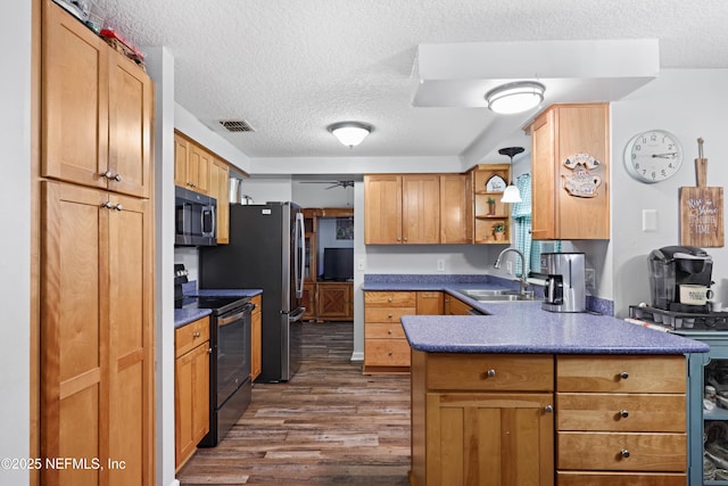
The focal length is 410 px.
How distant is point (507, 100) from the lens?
81.9 inches

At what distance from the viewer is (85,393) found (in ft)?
4.83

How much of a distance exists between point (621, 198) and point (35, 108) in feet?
8.92

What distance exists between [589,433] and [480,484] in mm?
492

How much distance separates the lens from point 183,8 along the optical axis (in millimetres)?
1720

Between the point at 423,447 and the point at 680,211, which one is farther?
the point at 680,211

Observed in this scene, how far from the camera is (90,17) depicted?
5.27ft

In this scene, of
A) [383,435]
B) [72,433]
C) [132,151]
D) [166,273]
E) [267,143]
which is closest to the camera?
[72,433]

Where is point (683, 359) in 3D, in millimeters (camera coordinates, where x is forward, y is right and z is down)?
(1658, 1306, 475)

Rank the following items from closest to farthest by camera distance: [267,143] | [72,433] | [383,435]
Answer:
[72,433]
[383,435]
[267,143]

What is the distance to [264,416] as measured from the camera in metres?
3.15

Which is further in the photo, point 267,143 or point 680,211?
point 267,143

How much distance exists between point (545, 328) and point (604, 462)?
0.60m

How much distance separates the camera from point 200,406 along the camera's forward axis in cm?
254

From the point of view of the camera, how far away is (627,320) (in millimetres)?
2230

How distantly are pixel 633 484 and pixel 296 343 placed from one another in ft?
10.2

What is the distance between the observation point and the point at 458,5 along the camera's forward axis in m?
1.69

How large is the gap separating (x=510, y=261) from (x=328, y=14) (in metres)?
3.24

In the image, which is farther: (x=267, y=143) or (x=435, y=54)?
(x=267, y=143)

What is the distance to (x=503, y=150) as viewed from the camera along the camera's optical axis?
3.65 meters

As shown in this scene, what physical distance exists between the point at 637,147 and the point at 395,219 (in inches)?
101

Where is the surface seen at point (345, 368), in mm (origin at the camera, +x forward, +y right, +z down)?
(4426, -205, 1367)

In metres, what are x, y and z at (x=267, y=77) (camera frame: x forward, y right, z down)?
(2.40, -0.57, -0.98)
